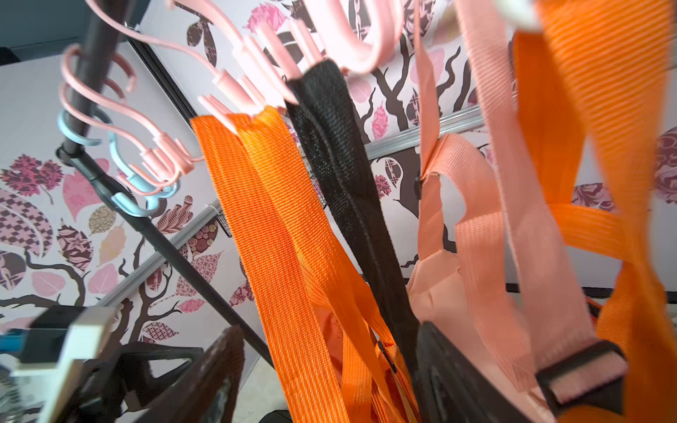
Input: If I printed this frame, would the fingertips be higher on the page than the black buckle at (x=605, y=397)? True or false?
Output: True.
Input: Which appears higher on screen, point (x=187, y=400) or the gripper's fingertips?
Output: The gripper's fingertips are higher in the picture.
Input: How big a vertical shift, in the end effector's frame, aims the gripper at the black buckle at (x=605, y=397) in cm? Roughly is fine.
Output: Measured in the wrist cam image, the black buckle at (x=605, y=397)'s vertical distance from the end effector's aim line is 4 centimeters down.
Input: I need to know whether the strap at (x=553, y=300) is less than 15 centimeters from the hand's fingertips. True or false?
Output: True.
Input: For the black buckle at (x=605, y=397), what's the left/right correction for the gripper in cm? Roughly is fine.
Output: Seen from the wrist camera, the black buckle at (x=605, y=397) is offset from the fingertips by 14 centimeters to the right.
